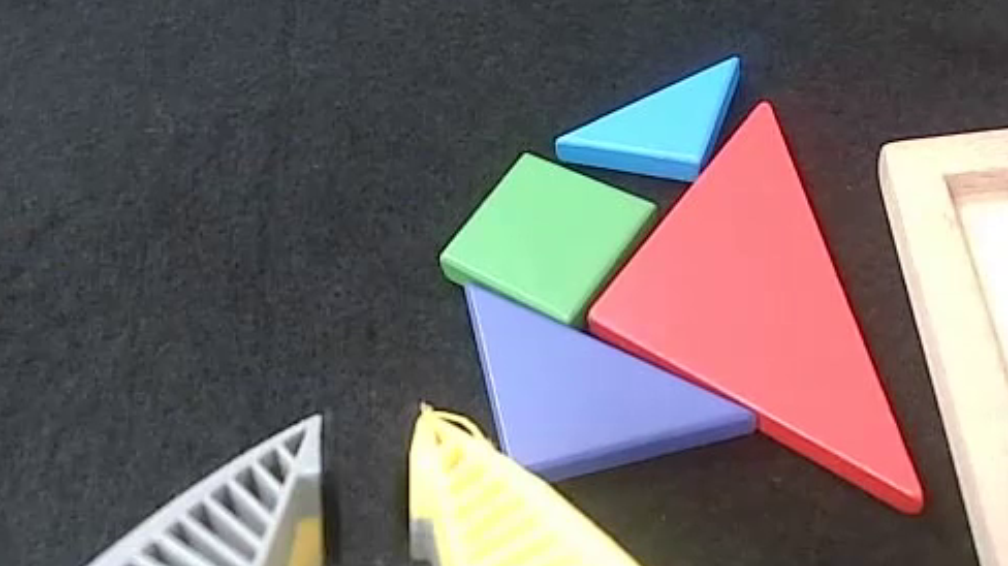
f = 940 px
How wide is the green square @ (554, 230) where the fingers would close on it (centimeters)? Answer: 3.4 centimeters, roughly.
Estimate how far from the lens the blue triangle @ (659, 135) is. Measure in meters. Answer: 0.218 meters or so.
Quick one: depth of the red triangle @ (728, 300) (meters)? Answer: It's roughly 0.190 meters from the lens.
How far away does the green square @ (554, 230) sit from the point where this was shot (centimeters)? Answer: I'd estimate 20.7 centimeters.
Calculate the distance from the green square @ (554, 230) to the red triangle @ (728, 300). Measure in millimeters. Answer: The distance is about 39 millimeters.
